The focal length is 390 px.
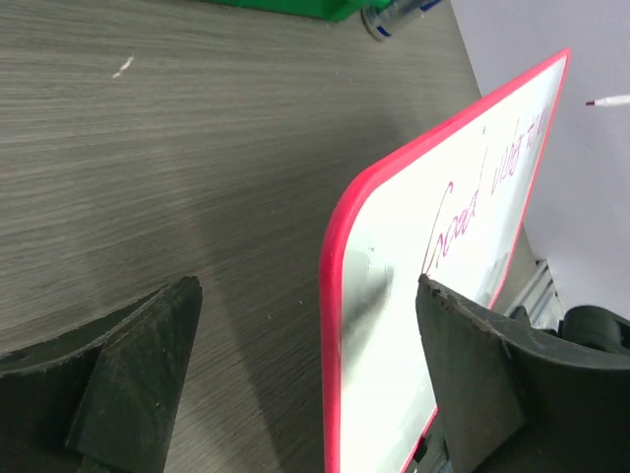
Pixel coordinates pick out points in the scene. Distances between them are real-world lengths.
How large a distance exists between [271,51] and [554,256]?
694 mm

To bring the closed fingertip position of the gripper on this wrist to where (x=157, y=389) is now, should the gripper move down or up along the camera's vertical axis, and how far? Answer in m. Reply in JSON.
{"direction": "down", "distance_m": 0.024}

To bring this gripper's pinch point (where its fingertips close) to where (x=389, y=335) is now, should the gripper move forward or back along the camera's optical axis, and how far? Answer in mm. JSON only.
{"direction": "forward", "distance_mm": 27}

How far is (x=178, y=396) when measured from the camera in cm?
12.4

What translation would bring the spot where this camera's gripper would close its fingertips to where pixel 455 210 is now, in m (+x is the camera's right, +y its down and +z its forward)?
(0.077, -0.033, 0.055)

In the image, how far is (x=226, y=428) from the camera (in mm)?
254

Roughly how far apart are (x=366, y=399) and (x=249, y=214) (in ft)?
0.571

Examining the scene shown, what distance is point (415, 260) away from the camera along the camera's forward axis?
0.174 meters

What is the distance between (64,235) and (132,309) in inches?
5.51

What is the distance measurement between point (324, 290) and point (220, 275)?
17.2 cm

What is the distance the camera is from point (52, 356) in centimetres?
7.5

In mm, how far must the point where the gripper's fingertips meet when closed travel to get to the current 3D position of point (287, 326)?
167

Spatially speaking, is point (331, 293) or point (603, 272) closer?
point (331, 293)

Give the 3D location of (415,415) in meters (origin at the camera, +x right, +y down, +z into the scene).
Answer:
(0.077, 0.135, 0.294)

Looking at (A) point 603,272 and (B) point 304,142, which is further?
(A) point 603,272

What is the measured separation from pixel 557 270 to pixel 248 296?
2.379ft

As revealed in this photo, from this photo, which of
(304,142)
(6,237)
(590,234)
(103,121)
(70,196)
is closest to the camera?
(6,237)

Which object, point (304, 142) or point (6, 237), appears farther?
point (304, 142)

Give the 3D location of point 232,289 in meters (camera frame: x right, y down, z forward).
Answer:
(-0.060, 0.037, 0.280)

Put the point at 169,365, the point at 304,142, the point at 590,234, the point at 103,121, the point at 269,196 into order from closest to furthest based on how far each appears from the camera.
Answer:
the point at 169,365 → the point at 103,121 → the point at 269,196 → the point at 304,142 → the point at 590,234

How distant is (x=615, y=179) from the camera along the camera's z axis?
2.183ft

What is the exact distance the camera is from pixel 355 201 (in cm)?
11.2

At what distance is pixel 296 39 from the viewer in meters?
0.388

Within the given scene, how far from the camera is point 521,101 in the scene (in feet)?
0.836

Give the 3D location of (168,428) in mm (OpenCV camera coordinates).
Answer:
(-44, 57, 115)

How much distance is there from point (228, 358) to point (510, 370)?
220 mm

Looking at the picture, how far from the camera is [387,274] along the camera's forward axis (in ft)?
0.492
